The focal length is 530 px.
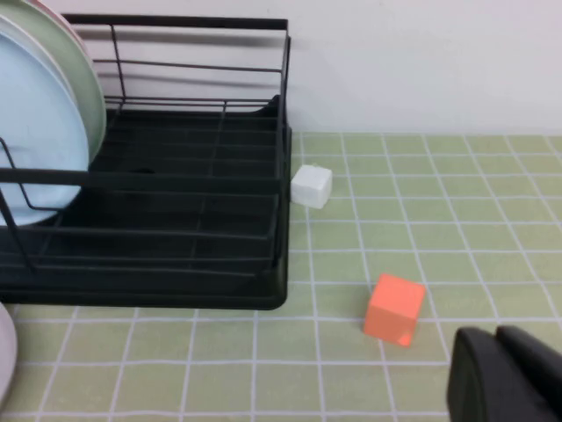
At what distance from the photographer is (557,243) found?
502mm

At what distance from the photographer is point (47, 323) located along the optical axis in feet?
1.337

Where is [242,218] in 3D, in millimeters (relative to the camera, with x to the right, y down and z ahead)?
(-34, -4, 500)

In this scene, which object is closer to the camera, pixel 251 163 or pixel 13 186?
pixel 13 186

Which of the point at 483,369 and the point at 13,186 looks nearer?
the point at 483,369

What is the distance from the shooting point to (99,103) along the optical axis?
0.481 meters

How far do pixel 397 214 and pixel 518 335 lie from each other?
0.420m

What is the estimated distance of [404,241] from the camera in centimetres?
49.4

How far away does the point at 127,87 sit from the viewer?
25.97 inches

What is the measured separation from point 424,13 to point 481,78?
0.107 metres

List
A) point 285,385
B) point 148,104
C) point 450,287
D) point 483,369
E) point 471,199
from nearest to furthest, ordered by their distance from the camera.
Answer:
1. point 483,369
2. point 285,385
3. point 450,287
4. point 471,199
5. point 148,104

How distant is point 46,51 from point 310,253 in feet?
0.895

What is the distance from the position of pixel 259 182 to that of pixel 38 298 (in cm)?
20.0

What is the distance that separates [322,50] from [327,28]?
26 millimetres

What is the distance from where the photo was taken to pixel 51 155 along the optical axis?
46.4 cm

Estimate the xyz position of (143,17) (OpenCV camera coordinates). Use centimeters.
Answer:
(-14.8, -22.4, 58.6)

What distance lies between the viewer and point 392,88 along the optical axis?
0.643 m

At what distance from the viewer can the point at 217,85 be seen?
0.655 meters

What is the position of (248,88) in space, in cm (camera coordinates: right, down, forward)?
(-3.7, -16.5, 65.5)

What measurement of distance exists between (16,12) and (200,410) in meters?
0.343

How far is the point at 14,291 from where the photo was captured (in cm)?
42.0

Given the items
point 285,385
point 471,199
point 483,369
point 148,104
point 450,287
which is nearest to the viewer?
point 483,369
